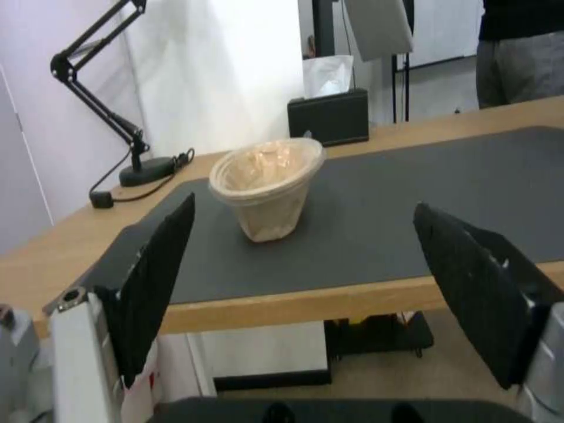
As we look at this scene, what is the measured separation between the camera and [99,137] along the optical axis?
0.917 metres

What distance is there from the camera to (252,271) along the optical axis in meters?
0.320

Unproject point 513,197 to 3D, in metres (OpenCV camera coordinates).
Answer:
(0.282, -0.015, 0.343)

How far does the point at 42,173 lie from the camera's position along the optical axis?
96.9 cm

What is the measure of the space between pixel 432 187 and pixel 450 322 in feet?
3.772

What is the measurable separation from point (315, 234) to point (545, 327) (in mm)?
293

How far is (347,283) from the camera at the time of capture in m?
0.276

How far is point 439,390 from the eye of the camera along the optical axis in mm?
1073

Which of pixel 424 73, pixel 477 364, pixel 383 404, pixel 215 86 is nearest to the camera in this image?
pixel 383 404

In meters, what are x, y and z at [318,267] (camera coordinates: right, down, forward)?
(0.039, 0.043, 0.304)

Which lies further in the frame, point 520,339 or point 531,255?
point 531,255

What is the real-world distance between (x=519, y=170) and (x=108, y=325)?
50.9 centimetres

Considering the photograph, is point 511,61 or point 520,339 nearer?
point 520,339

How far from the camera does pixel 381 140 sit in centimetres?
68.0

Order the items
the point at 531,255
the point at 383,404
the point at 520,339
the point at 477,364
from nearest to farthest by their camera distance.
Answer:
the point at 383,404 → the point at 520,339 → the point at 531,255 → the point at 477,364

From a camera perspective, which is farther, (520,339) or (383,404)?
(520,339)

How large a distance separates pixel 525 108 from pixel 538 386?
83.2 centimetres

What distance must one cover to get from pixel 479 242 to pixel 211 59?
0.883 metres

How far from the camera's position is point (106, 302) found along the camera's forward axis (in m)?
0.074

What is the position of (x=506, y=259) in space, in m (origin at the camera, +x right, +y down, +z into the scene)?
(0.065, 0.010, 0.081)

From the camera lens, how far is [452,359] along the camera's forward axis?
3.833ft

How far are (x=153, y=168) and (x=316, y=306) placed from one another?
1.993 ft

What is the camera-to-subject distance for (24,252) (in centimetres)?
47.5
